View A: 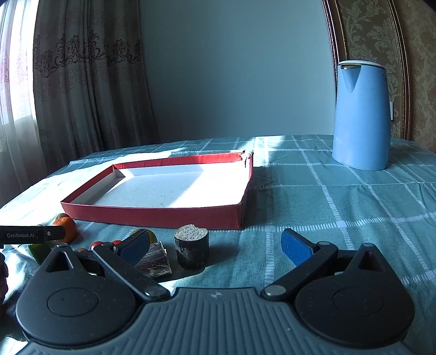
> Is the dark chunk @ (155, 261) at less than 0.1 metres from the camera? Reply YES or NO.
NO
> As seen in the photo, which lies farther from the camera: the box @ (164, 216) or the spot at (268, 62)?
the spot at (268, 62)
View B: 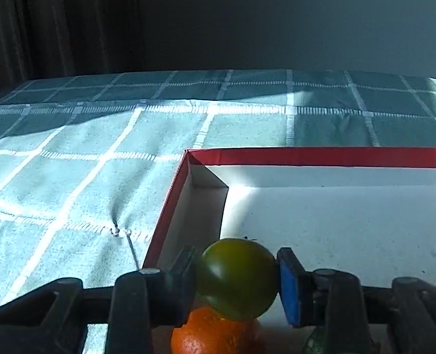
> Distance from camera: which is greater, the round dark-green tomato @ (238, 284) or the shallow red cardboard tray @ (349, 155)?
the shallow red cardboard tray
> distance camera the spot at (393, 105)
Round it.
about 0.43 metres
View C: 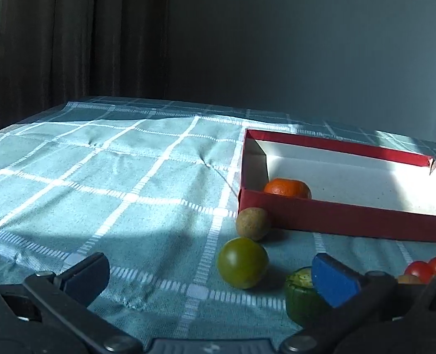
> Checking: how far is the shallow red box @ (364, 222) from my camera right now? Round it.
about 0.25 metres
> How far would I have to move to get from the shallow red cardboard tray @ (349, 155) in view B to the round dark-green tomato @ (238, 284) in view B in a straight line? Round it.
about 0.19 metres
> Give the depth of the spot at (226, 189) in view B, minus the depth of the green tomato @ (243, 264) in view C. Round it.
0.12 metres
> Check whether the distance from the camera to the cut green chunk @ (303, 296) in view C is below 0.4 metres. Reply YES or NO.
YES
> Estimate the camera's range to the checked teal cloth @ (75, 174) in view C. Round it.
about 0.32 metres
